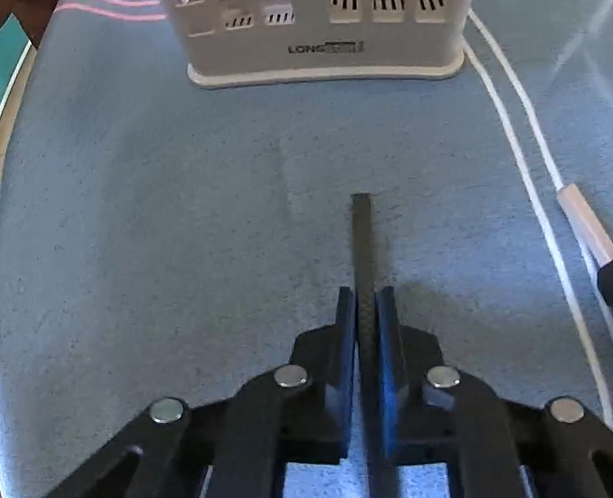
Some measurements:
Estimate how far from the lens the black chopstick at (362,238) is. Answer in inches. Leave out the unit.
5
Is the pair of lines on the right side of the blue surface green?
No, the lines on the right side are white.
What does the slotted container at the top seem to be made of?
Molded plastic
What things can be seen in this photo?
A slotted container, a thin dark stick, black gripper jaws, a blue surface with lines, and a partly visible pale rod
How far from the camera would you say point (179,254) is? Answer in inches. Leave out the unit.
6
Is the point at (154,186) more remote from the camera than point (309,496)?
yes
